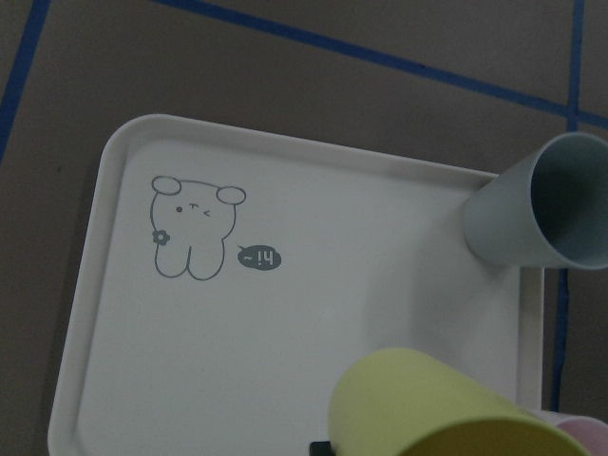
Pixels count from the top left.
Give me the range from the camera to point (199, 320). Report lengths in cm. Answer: around 27.7 cm
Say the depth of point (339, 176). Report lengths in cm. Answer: around 31.1 cm
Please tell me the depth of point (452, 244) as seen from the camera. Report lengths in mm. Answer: around 319 mm
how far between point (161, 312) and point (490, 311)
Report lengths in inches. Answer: around 8.9 in
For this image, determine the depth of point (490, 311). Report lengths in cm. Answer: around 31.8 cm
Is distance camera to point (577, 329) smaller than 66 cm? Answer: yes
